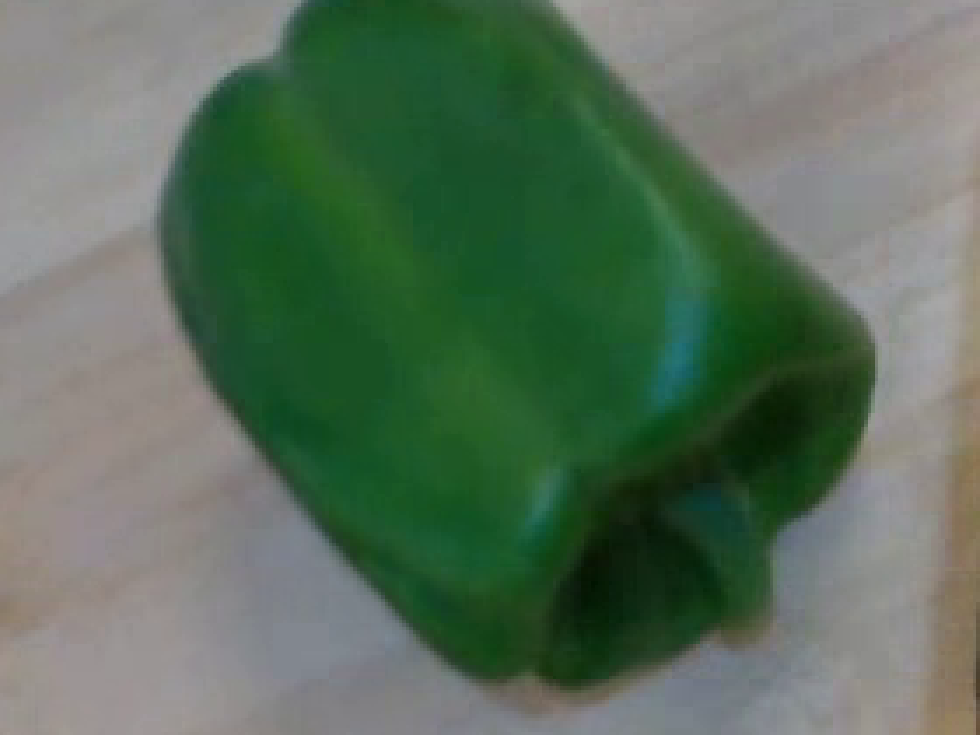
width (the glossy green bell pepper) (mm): 62
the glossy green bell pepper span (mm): 93
